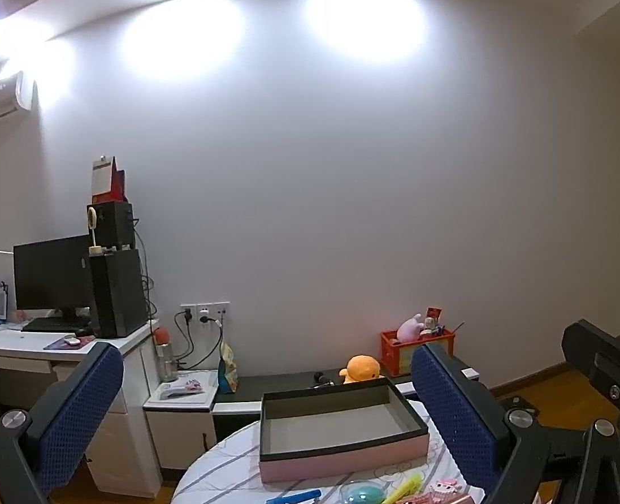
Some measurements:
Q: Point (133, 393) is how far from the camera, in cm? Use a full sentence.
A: Seen from the camera, point (133, 393) lies at a depth of 118.8 cm.
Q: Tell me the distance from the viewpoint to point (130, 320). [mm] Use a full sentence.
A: The z-distance from the camera to point (130, 320) is 1357 mm.
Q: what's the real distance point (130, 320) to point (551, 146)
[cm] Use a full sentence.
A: Between point (130, 320) and point (551, 146), the distance is 259.6 cm.
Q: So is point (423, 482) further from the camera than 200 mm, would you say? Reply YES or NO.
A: YES
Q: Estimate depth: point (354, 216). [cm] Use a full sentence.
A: From the viewpoint of this photo, point (354, 216) is 167.7 cm away.
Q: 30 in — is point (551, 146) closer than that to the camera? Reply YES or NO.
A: NO
